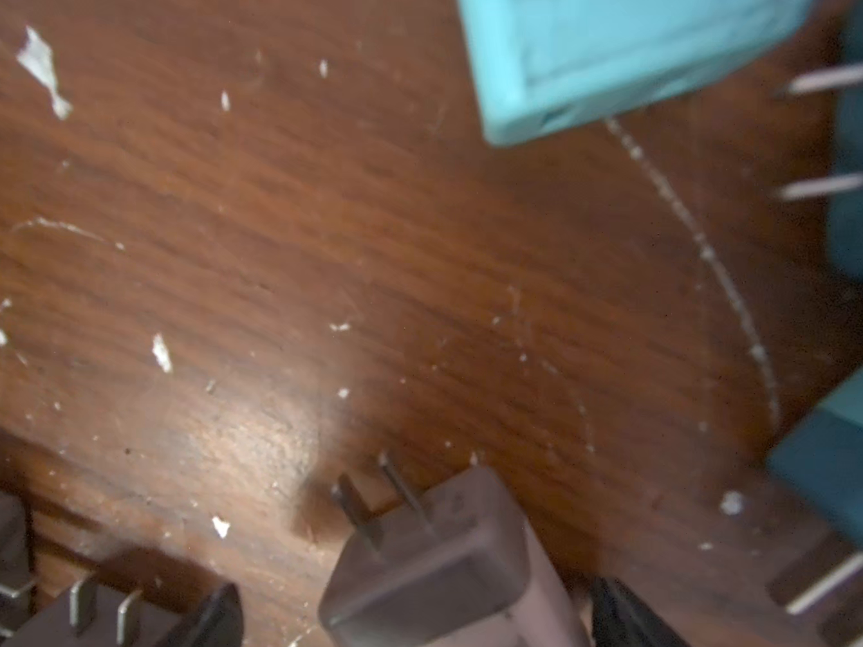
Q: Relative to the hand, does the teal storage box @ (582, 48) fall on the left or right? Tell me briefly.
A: Confirmed: right.
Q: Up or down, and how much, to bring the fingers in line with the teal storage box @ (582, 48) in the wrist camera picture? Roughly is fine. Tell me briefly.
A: About 10cm up.
